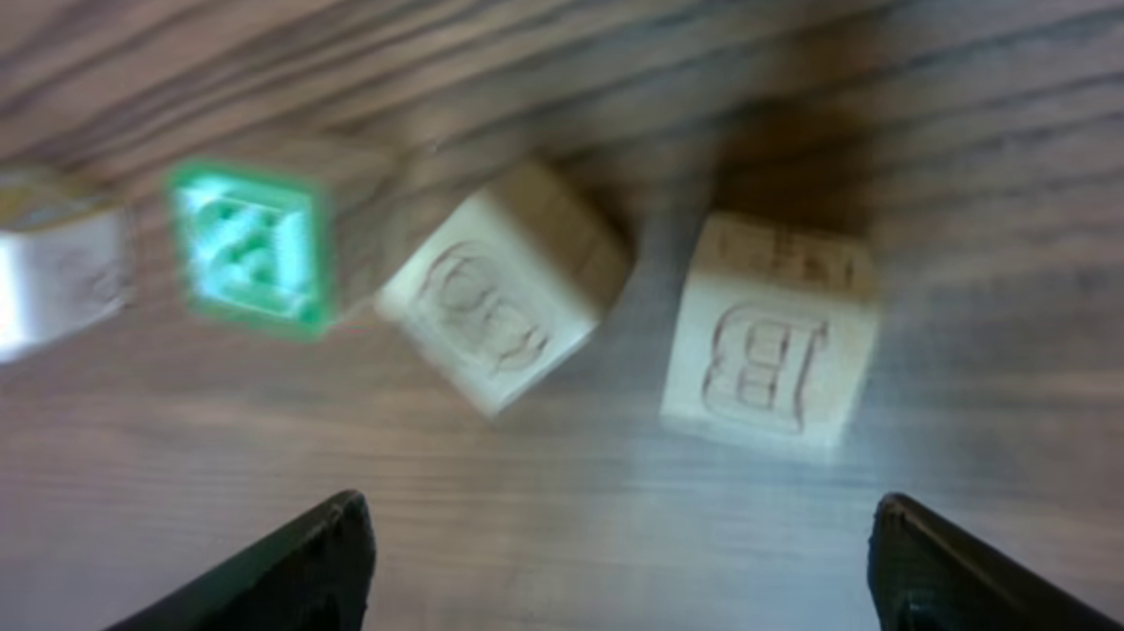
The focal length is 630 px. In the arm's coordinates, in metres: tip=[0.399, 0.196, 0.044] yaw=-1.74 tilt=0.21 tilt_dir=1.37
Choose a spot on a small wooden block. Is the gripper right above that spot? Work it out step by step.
Small wooden block: at (63, 221)
Going straight down, the gripper lands at: (665, 364)
Error right in the picture: about -0.141 m
Error up in the picture: about 0.027 m
Picture right, in the arm's axes = (cos(yaw), sin(yaw)) = (cos(-1.74), sin(-1.74)) = (-0.168, -0.986)
Picture up, in the arm's axes = (-sin(yaw), cos(yaw)) = (0.986, -0.168)
Move = error right * picture right + error up * picture up = -0.141 * (-0.168, -0.986) + 0.027 * (0.986, -0.168) = (0.050, 0.134) m
New position = tip + move = (0.399, 0.196) + (0.050, 0.134) = (0.449, 0.330) m
Length of the move = sqrt(0.050^2 + 0.134^2) = 0.143 m
Lined up (within 0.02 m)? 0.143 >= 0.02, so no
